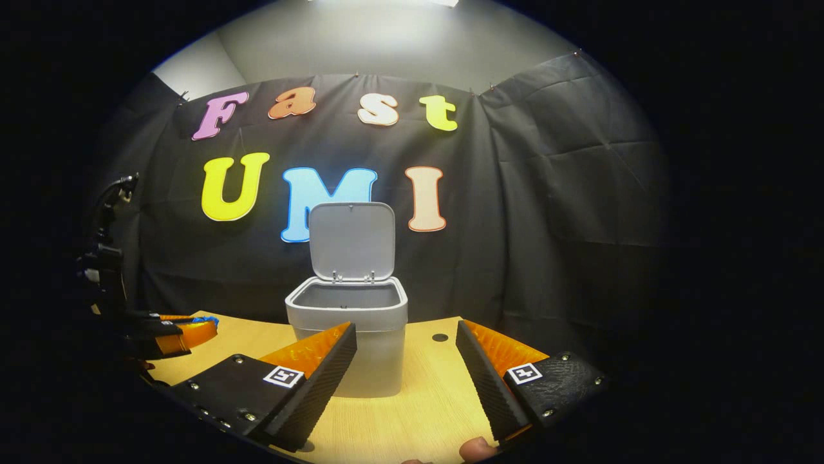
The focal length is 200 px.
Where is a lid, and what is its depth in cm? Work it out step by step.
Location: (350, 226)
Edges: (309, 241), (394, 241)
Size in the image = 394 - 309 = 85 px
Real size: about 19.8 cm
Depth = focal length * real size / size in the image = 200 * 19.8 / 85 = 46.6 cm
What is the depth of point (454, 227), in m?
0.847
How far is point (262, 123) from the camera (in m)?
0.575
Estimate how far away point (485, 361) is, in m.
0.086
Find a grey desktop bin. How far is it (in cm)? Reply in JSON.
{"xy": [353, 292], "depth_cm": 46.4}
